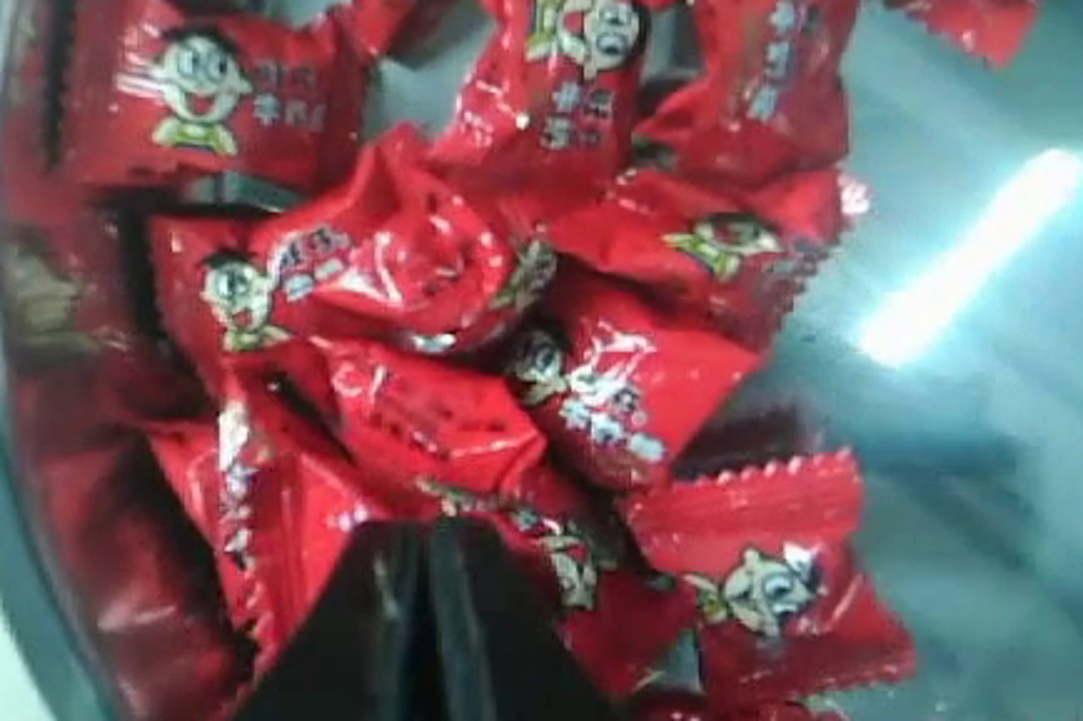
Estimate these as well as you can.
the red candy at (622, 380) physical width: 24 millimetres.
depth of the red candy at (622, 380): 154 millimetres.
